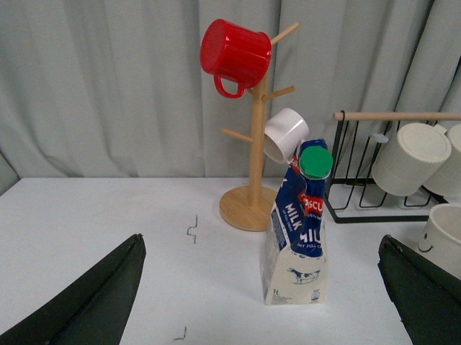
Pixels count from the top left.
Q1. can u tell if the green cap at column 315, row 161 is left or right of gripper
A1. Right

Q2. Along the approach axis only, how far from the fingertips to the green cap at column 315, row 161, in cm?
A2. 16 cm

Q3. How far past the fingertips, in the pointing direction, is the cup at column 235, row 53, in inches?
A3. 12 in

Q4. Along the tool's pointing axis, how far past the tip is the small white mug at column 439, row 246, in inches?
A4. 8 in

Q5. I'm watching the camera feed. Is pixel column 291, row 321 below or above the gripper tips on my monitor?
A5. Below

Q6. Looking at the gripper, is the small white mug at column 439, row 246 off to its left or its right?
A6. Right

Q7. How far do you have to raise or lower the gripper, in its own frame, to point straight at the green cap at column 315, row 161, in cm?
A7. Down by 5 cm

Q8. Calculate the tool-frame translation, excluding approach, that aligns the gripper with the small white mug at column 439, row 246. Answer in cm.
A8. Right by 26 cm; down by 19 cm

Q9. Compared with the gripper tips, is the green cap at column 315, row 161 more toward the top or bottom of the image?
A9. Top

